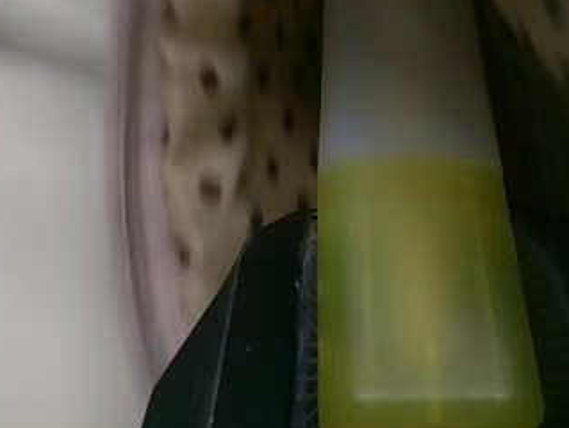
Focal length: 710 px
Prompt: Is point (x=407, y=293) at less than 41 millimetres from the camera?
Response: No

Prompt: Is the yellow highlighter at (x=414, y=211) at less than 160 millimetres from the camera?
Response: Yes

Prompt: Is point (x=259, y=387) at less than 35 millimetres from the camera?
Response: No

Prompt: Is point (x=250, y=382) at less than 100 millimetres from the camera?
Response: Yes

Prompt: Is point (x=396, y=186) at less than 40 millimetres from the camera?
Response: No

